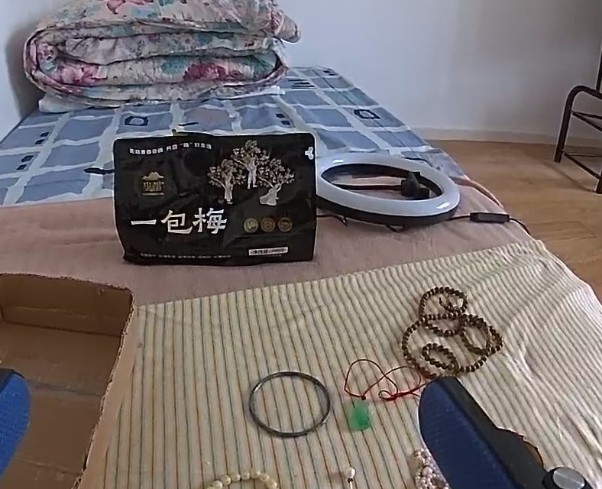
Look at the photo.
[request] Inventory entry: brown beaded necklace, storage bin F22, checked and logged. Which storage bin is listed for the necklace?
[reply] The necklace is listed in storage bin F22.
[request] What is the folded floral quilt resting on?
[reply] The folded floral quilt is on the bed.
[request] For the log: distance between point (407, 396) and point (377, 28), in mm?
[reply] 1652 millimeters
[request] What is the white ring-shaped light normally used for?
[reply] It is normally used to give even lighting for photos or videos.
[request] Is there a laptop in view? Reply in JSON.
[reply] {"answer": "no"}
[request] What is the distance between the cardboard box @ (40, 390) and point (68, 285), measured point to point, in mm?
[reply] 106 millimeters
